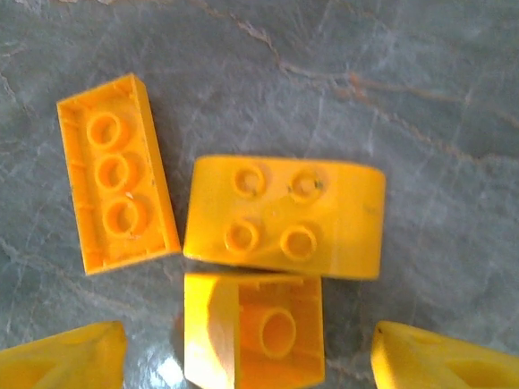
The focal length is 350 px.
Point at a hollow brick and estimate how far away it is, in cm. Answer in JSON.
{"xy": [253, 339], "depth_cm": 9.3}
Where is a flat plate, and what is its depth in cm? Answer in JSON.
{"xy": [117, 174], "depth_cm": 12.4}
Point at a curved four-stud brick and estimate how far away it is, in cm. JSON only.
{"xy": [285, 218], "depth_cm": 9.8}
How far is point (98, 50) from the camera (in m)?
0.141
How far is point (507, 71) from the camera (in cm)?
10.8
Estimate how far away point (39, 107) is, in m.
0.144
